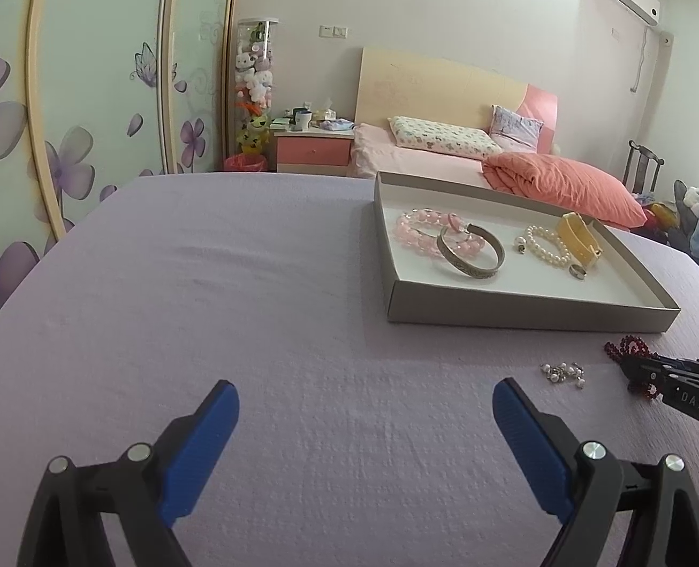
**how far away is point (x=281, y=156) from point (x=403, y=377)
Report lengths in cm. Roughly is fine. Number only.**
190

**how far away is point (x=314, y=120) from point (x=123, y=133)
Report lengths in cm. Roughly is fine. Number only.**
122

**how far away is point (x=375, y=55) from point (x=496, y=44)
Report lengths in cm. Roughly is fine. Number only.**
87

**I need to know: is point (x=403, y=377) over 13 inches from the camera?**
no

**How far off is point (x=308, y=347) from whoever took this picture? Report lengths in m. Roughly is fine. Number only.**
0.20

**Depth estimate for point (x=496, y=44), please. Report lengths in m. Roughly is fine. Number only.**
1.66

